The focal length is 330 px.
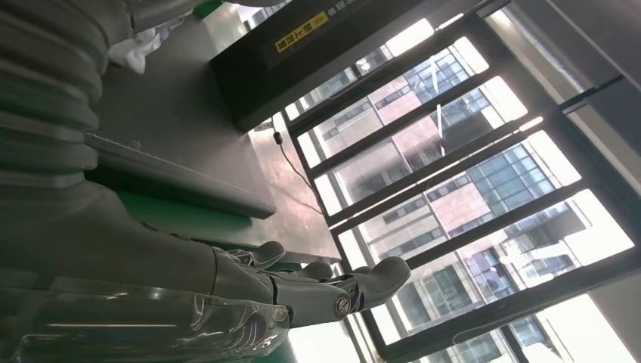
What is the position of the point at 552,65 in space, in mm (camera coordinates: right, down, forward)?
(1841, -950, 2544)

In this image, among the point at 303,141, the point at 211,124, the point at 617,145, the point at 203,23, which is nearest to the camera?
the point at 211,124

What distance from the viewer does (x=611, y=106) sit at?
2282mm

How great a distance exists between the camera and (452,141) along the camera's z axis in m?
2.779

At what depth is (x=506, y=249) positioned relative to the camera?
7.917 ft

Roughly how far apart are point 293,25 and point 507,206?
250.0 centimetres

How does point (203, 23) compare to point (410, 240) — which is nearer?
point (203, 23)

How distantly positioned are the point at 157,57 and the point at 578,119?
9.604ft

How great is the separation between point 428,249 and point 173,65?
2585mm

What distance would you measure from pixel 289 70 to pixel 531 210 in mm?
2515

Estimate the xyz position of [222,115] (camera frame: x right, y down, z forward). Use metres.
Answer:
(-0.140, -0.103, 0.474)

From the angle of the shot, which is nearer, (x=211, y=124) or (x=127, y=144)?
(x=127, y=144)

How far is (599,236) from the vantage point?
7.123 feet

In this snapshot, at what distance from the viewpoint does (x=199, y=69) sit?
482 mm

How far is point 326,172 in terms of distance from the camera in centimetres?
327.2

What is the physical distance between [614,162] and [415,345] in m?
1.927

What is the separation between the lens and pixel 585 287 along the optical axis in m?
2.126

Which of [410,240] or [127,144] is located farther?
[410,240]

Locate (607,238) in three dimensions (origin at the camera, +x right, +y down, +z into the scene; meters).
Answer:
(1.922, 0.353, 2.148)

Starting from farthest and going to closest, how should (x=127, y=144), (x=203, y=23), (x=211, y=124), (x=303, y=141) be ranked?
(x=303, y=141)
(x=203, y=23)
(x=211, y=124)
(x=127, y=144)

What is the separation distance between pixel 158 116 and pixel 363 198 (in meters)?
2.727

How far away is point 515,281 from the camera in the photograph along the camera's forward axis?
92.22 inches

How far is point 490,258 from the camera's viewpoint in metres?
2.448
